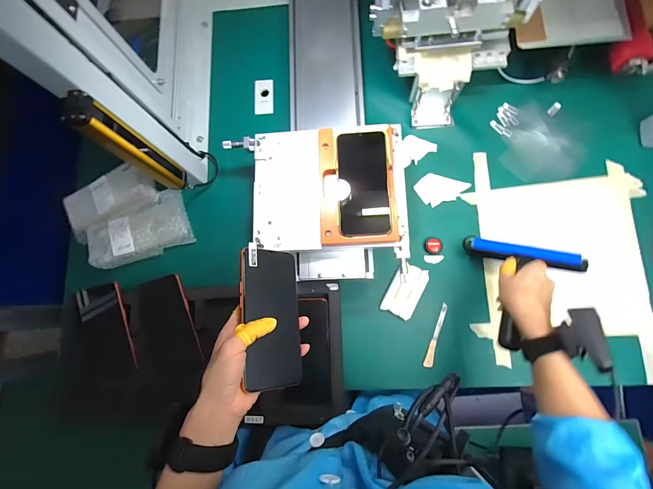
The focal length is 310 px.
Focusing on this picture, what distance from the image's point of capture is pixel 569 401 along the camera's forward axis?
337 mm

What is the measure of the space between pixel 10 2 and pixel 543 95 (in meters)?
0.752

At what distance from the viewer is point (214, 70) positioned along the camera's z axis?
2.138ft

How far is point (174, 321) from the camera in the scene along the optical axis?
579 mm

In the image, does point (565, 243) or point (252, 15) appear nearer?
point (565, 243)

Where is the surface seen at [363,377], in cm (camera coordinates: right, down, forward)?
(6.8, 24.0, 56.6)

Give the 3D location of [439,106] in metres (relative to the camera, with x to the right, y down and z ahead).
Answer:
(0.219, -0.266, 0.604)

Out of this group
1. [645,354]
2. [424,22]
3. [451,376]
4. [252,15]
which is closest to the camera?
[451,376]

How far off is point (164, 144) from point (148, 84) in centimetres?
10.1

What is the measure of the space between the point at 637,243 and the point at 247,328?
0.662 m

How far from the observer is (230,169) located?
629 mm

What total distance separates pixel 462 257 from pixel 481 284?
5.6 centimetres

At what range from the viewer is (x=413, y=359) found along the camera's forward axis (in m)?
0.547

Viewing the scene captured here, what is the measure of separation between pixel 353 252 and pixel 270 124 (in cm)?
33.1

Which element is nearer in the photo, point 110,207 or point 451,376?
point 451,376

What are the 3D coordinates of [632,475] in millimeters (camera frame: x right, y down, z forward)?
(277, 210, 283)

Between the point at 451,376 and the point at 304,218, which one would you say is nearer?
the point at 451,376

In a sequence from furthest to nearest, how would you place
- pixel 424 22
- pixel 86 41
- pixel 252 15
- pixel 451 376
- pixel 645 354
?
pixel 252 15
pixel 645 354
pixel 424 22
pixel 86 41
pixel 451 376

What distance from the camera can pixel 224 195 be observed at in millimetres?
629

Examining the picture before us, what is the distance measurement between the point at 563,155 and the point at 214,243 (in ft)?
2.233

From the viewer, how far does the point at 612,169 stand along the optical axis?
0.563 meters

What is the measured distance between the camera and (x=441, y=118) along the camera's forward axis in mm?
601

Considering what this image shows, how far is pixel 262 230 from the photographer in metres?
0.489
